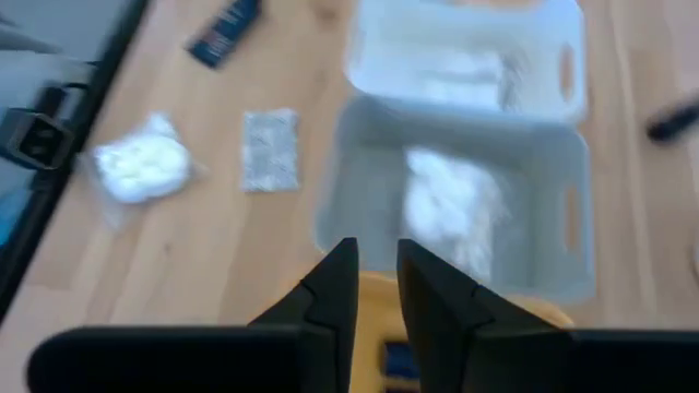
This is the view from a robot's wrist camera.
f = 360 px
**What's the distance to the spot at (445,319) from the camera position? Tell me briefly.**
Estimated at 70mm.

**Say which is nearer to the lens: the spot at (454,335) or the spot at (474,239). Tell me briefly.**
The spot at (454,335) is the nearer one.

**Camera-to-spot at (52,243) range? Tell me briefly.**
334mm or so.

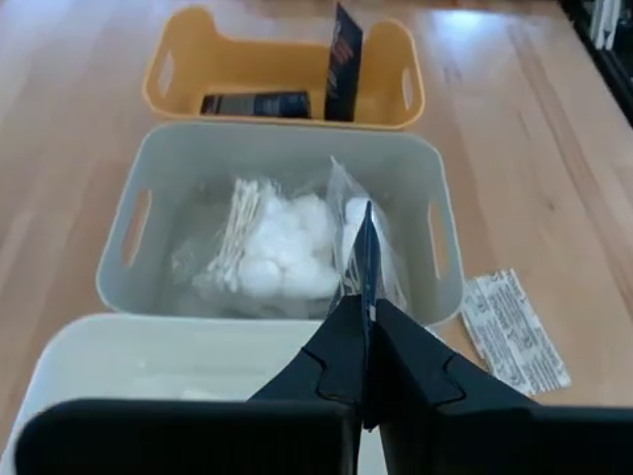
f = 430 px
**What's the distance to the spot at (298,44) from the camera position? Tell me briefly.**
Estimated at 387mm.

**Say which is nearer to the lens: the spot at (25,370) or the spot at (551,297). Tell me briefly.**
The spot at (25,370) is the nearer one.

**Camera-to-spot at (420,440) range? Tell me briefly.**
63mm or so.

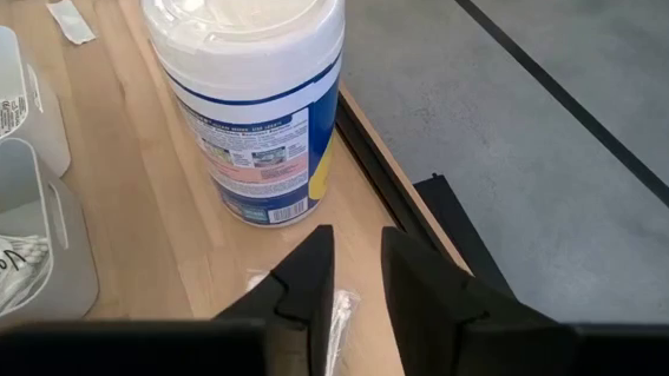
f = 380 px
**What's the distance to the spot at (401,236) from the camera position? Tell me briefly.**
Estimated at 99mm.

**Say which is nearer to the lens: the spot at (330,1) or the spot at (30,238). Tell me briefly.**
The spot at (330,1) is the nearer one.

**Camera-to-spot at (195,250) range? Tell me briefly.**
337mm or so.

